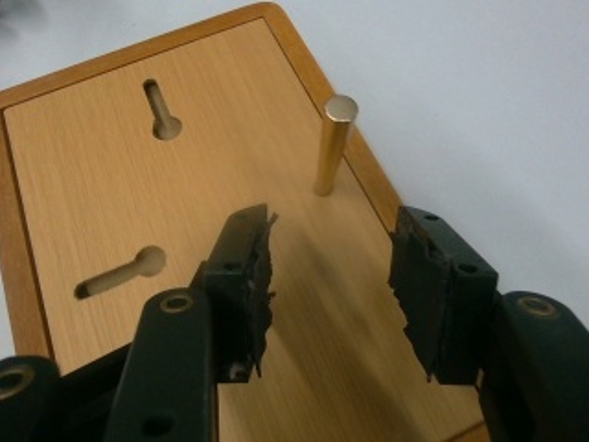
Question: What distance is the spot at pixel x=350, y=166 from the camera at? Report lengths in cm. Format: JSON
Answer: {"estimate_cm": 13.4}

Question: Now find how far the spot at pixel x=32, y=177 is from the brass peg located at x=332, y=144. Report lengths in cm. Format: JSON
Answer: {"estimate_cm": 10.2}

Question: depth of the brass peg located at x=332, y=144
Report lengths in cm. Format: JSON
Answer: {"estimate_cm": 10.0}

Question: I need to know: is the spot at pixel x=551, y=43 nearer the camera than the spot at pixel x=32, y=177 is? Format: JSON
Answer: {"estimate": false}

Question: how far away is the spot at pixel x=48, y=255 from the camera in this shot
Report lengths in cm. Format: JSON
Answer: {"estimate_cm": 12.3}

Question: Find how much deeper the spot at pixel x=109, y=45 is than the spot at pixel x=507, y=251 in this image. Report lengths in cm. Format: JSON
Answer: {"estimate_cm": 4.0}

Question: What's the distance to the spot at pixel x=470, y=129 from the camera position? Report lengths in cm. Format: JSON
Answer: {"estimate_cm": 16.1}

